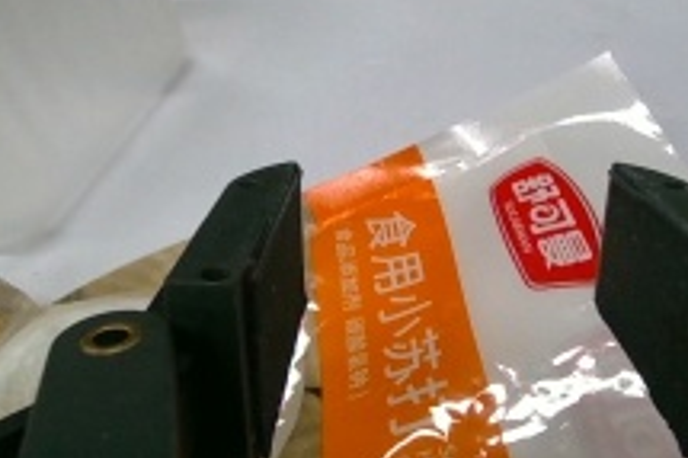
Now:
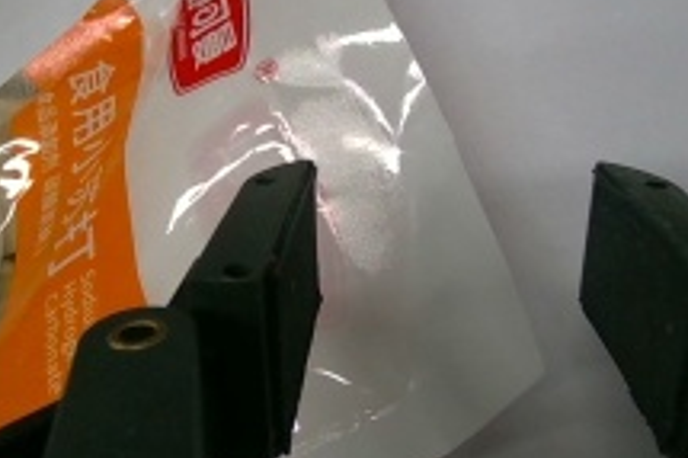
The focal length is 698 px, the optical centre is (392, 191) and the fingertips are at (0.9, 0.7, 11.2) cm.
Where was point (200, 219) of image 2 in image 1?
[580, 427]
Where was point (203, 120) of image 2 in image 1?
[569, 322]
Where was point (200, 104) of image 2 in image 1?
[560, 305]
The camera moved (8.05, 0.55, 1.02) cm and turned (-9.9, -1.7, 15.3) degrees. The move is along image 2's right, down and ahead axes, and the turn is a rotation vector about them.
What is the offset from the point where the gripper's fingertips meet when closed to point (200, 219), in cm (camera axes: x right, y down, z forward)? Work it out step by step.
Match in image 1: (580, 427)
Lens distortion: small
Corrected for the turn = (580, 427) rotated by (9.9, 1.7, -15.3) degrees = (634, 244)
Disparity in x = 634 - 200 = 434 px
Pixels from centre = 634 - 392 = 242 px
Depth = (focal length * move right - pixels from centre * move ahead) / disparity = (698 * 8.05 - 242 * 1.02) / 434 = (5618.9 - 246.84) / 434 = 5372.06 / 434 = 12.4 cm
Right of the camera = (x - centre x) * depth / focal length = (200 - 392) * 12.4 / 698 = -3.4 cm
Down from the camera = (y - centre y) * depth / focal length = (219 - 191) * 12.4 / 698 = 0.5 cm
Offset = (right, down, depth) - fingertips = (-3.4, 0.5, 12.4) - (0.9, 0.7, 11.2) = (-4.3, -0.2, 1.2) cm
Would closing now pinch that exact spot? maybe
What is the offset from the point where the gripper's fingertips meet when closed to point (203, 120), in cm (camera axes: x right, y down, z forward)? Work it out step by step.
Match in image 1: (569, 322)
Lens distortion: small
Corrected for the turn = (569, 322) rotated by (9.9, 1.7, -15.3) degrees = (601, 148)
Disparity in x = 601 - 203 = 398 px
Pixels from centre = 601 - 392 = 209 px
Depth = (focal length * move right - pixels from centre * move ahead) / disparity = (698 * 8.05 - 209 * 1.02) / 398 = (5618.9 - 213.18) / 398 = 5405.72 / 398 = 13.6 cm
Right of the camera = (x - centre x) * depth / focal length = (203 - 392) * 13.6 / 698 = -3.7 cm
Down from the camera = (y - centre y) * depth / focal length = (120 - 191) * 13.6 / 698 = -1.4 cm
Offset = (right, down, depth) - fingertips = (-3.7, -1.4, 13.6) - (0.9, 0.7, 11.2) = (-4.6, -2.1, 2.4) cm
Would closing now pinch that exact spot? no
